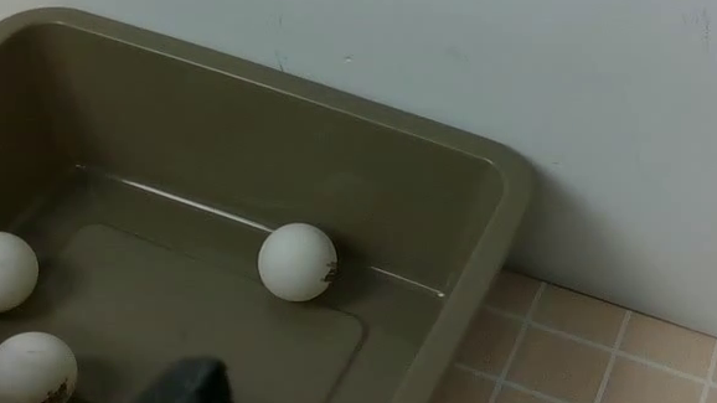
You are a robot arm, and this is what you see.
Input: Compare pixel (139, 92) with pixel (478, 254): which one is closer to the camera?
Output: Pixel (478, 254)
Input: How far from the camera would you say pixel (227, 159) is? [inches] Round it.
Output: Approximately 24 in
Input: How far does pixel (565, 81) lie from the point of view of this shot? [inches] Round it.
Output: Approximately 20 in
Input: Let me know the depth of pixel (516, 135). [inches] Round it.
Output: Approximately 22 in
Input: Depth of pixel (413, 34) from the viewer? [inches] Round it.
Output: Approximately 21 in
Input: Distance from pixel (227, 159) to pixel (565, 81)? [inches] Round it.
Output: Approximately 8 in
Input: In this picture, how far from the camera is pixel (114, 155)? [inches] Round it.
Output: Approximately 26 in
